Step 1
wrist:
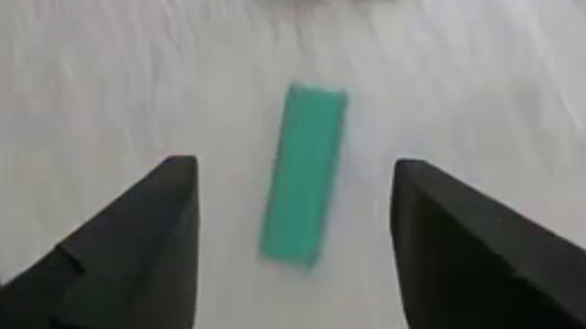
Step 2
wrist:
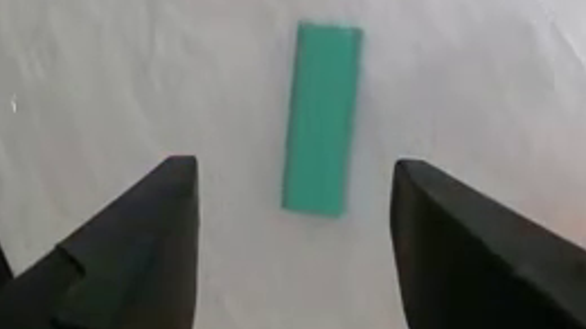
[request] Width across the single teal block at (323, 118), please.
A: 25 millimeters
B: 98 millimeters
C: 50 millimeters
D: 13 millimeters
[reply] A
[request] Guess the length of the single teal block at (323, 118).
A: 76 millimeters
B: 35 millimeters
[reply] A
